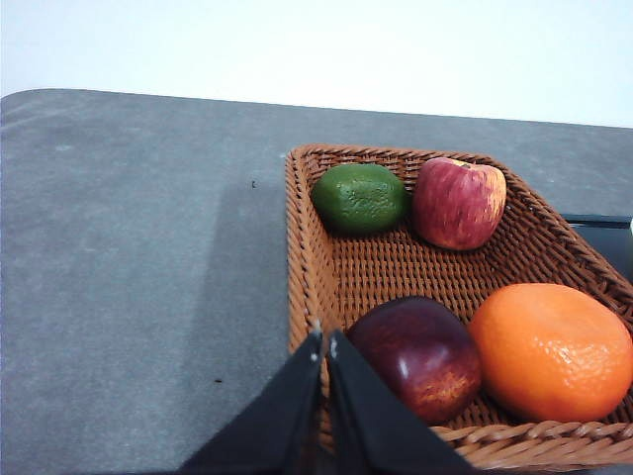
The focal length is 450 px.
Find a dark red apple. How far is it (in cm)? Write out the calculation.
Pixel: (421, 356)
Edge pixels: (381, 305), (468, 403)
Size in pixels = √((468 − 381)² + (403 − 305)²) = 131 px
Physical size ≈ 5.7 cm
Distance = focal length × physical size ÷ size in pixels = 450 × 5.7 ÷ 131 = 19.6 cm
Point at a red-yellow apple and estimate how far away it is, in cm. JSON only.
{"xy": [459, 202], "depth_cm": 33.2}
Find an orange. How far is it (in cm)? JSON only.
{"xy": [552, 350], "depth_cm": 20.7}
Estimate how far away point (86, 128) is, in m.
0.532
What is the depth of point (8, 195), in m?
0.387
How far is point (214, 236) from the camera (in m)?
0.370
